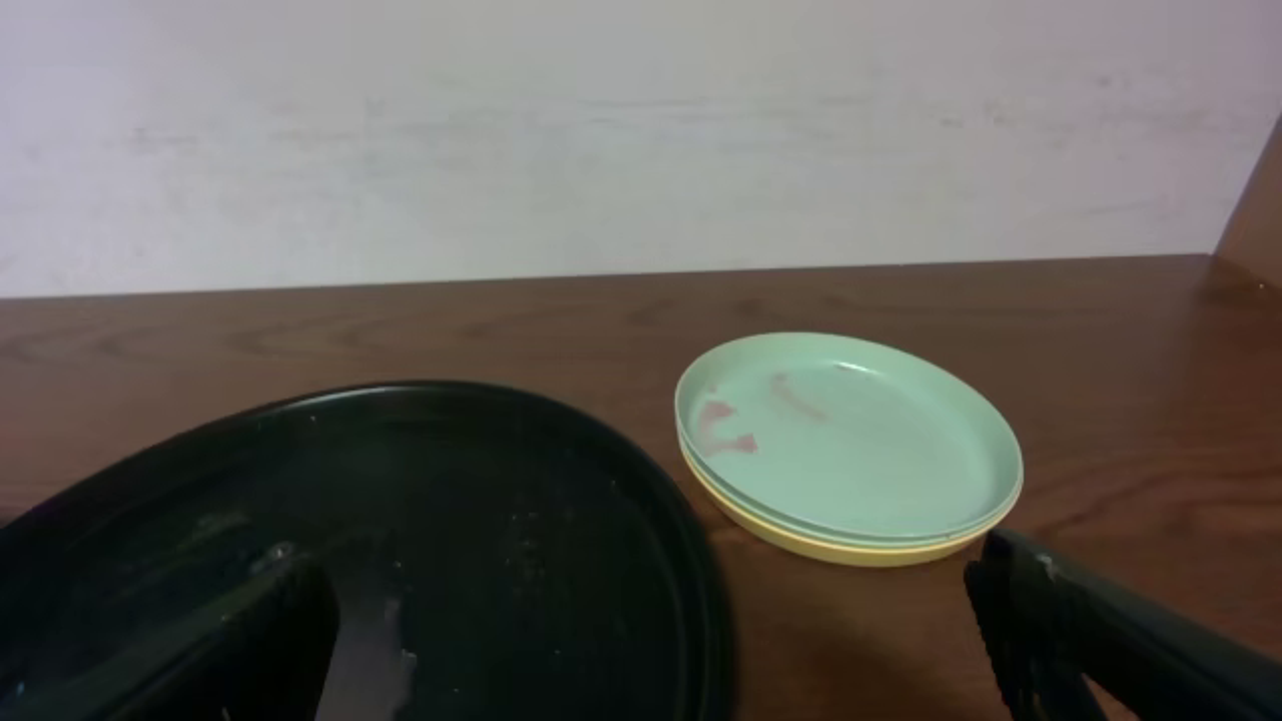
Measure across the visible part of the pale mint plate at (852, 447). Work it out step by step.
Real size ≈ 17.9 cm
Opposite edges: (677, 413), (1020, 467)
Size in the image = √((1020 - 677)² + (467 - 413)²) = 347 px
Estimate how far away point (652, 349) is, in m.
0.496
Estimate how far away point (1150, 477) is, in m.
0.357
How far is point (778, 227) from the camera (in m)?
0.609
